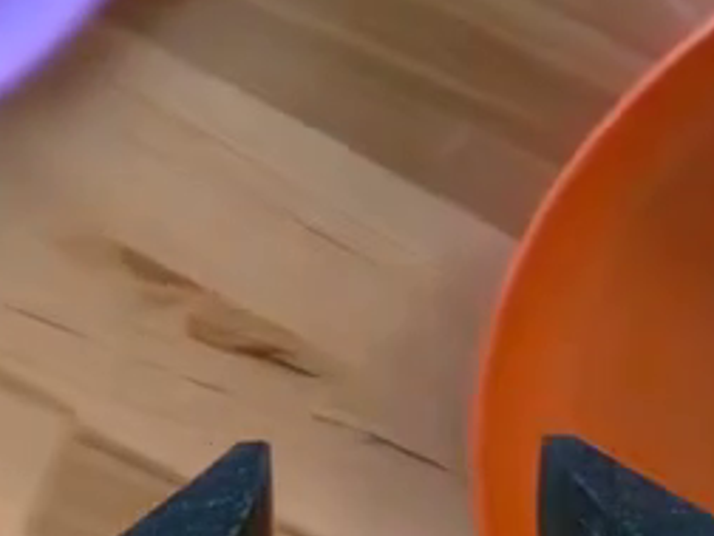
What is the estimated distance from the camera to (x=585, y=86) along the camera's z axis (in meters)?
0.191

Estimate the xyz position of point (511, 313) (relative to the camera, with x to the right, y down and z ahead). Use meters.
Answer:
(0.031, 0.009, 0.189)

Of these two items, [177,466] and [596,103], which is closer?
[596,103]

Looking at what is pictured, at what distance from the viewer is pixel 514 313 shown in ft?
0.621

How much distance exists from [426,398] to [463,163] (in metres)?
0.055

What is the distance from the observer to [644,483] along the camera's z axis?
0.089m

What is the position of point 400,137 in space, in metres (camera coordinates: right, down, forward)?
(0.009, -0.027, 0.197)

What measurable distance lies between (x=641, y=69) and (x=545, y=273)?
0.147 ft

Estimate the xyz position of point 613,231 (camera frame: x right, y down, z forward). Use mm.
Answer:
(52, -7, 191)

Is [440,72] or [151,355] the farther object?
[151,355]

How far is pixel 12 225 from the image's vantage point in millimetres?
212

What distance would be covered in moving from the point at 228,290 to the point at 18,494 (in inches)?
3.23

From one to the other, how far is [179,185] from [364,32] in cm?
5.2

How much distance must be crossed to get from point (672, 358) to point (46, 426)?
0.149 metres

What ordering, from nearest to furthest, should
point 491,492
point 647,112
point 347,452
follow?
point 647,112 → point 491,492 → point 347,452

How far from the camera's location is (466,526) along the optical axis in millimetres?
222

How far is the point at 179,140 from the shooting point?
0.664 ft

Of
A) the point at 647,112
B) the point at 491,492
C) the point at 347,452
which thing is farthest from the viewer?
the point at 347,452

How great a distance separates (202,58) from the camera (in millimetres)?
197

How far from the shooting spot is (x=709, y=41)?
17.2 centimetres

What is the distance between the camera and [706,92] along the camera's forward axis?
0.180 m

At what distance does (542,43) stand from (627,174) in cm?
3.1

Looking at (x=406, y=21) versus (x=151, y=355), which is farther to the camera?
(x=151, y=355)
